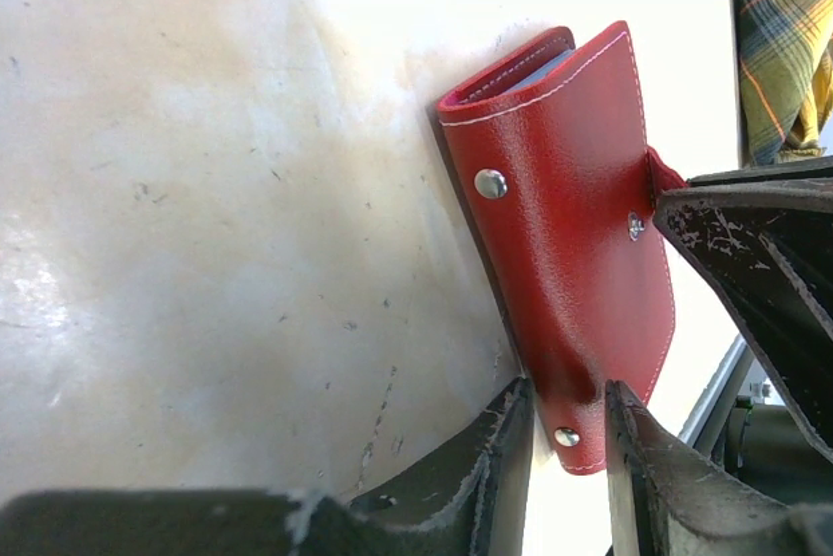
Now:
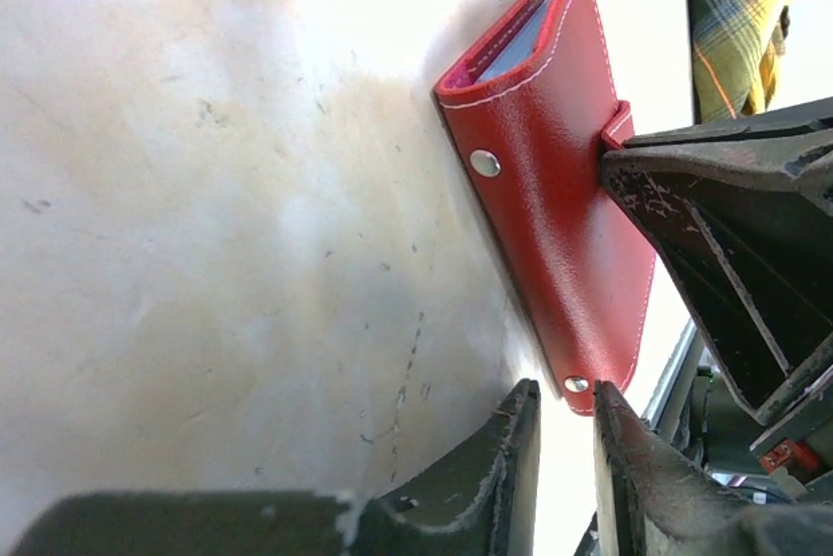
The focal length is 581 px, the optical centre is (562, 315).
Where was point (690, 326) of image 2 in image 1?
[731, 353]
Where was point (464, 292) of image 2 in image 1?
[445, 342]
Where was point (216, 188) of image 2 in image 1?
[152, 266]
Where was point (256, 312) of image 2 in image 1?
[196, 383]
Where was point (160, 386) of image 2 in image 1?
[82, 464]
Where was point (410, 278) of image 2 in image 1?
[380, 333]
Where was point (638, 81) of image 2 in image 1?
[669, 106]
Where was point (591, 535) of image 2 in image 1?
out of view
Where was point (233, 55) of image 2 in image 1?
[175, 135]
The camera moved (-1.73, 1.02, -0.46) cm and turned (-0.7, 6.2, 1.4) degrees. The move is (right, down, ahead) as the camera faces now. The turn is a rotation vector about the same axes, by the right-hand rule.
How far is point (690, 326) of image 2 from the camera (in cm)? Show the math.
In image 1: (731, 353)
Lens distortion: small
Without the rotation = (731, 353) rotated by (0.7, -6.2, -1.4) degrees = (665, 342)
Parallax in x = 665 - 690 = -25 px
Pixels from centre = 665 - 562 = 103 px
Depth = (focal length * move right - pixels from centre * move ahead) / parallax = (581 * (-1.73) - 103 * (-0.46)) / (-25) = (-1005.13 - (-47.38)) / (-25) = -957.75 / (-25) = 38.3 cm
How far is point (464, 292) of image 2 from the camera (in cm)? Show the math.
In image 1: (445, 342)
Lens distortion: small
Without the rotation = (445, 342) rotated by (0.7, -6.2, -1.4) degrees = (379, 339)
Parallax in x = 379 - 464 = -85 px
Pixels from centre = 379 - 562 = -183 px
Depth = (focal length * move right - pixels from centre * move ahead) / parallax = (581 * (-1.73) - (-183) * (-0.46)) / (-85) = (-1005.13 - 84.18) / (-85) = -1089.31 / (-85) = 12.8 cm
